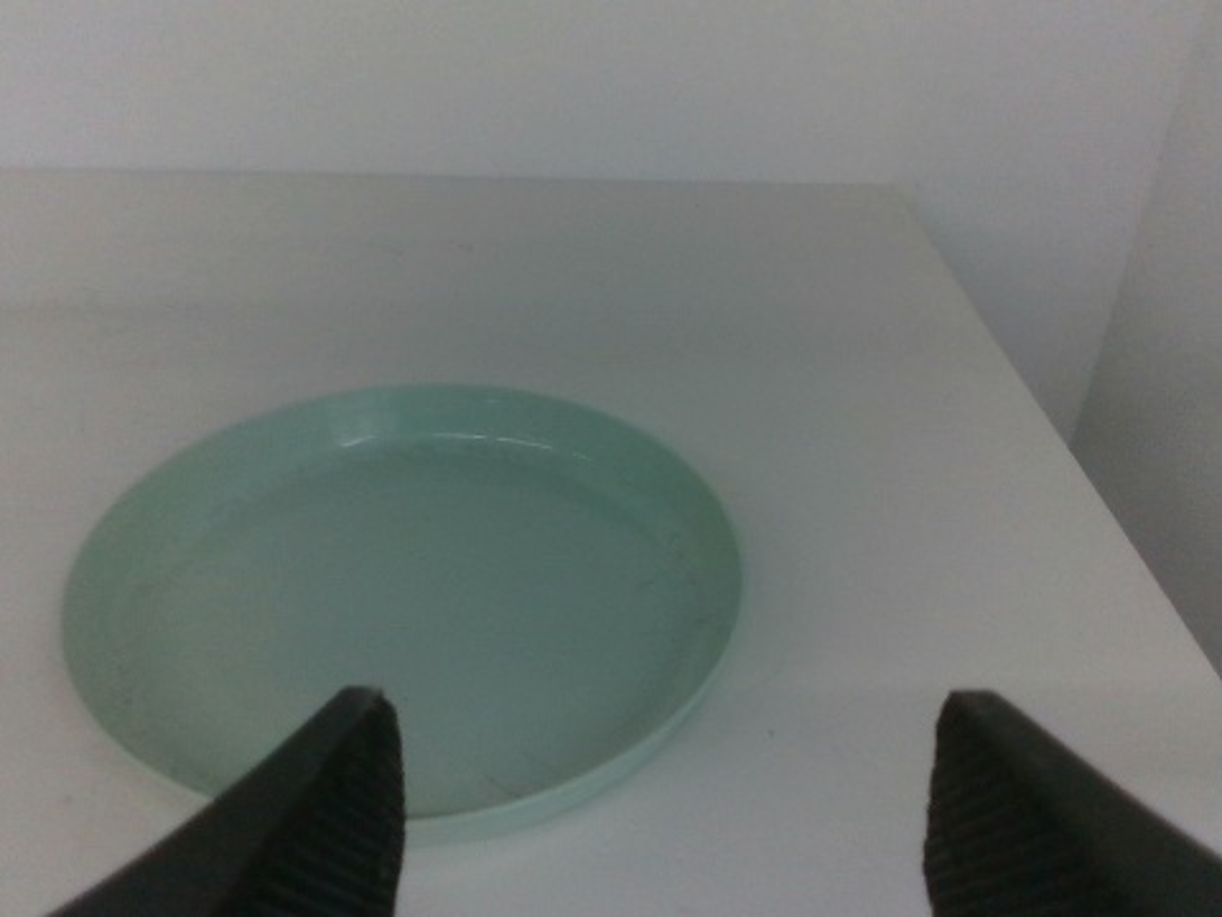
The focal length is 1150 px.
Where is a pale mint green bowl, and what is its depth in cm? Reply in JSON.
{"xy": [441, 543], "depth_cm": 36.1}
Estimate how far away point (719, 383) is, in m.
0.450
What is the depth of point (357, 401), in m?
0.400
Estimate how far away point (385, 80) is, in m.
0.587
